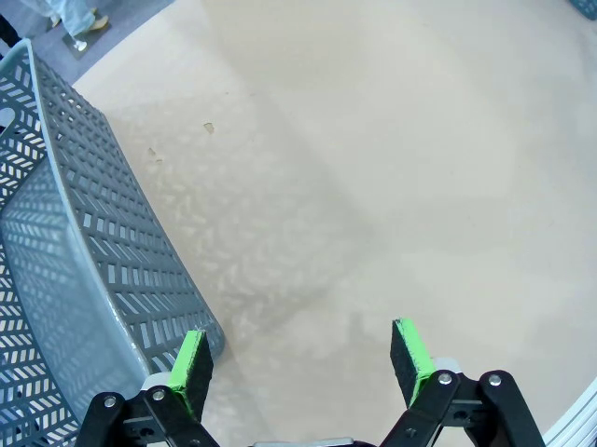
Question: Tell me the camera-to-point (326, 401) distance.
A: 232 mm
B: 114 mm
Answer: A

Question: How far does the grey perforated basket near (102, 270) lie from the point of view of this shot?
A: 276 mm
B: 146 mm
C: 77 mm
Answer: B

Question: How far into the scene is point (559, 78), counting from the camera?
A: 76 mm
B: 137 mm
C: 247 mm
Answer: C

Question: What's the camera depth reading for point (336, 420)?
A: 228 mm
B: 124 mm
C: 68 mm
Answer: A

